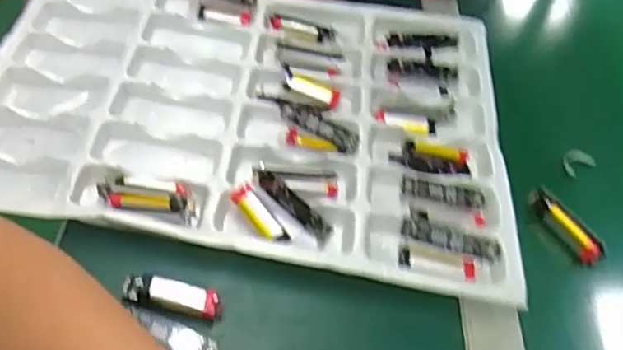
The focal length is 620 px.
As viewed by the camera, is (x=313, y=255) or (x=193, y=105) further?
(x=193, y=105)

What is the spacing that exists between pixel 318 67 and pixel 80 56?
0.754ft

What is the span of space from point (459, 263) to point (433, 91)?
188mm

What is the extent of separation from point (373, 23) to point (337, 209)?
9.50 inches

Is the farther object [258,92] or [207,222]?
[258,92]

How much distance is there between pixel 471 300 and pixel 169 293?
0.685 ft

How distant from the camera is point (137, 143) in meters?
0.52

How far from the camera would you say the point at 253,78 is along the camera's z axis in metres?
0.58

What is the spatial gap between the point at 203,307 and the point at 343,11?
362 mm

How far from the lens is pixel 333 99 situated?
0.57 m

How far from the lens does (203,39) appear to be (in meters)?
0.62

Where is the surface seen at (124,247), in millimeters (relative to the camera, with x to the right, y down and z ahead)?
(-136, 52, 446)

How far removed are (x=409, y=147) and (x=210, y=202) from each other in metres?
0.18

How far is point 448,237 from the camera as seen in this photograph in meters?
0.47

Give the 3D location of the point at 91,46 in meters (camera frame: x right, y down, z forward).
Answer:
(-0.211, -0.123, 0.574)

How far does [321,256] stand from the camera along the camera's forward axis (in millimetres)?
458

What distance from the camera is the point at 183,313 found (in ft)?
1.39

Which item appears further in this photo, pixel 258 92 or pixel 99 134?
pixel 258 92

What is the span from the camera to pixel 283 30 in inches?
24.51

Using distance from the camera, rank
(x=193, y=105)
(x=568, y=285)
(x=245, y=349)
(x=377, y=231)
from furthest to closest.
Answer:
(x=568, y=285)
(x=193, y=105)
(x=377, y=231)
(x=245, y=349)

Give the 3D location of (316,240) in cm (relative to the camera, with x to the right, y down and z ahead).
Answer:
(0.3, 4.9, 47.7)

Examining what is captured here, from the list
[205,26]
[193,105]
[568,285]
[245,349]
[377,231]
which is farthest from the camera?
[568,285]

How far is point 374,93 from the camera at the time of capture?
0.59m
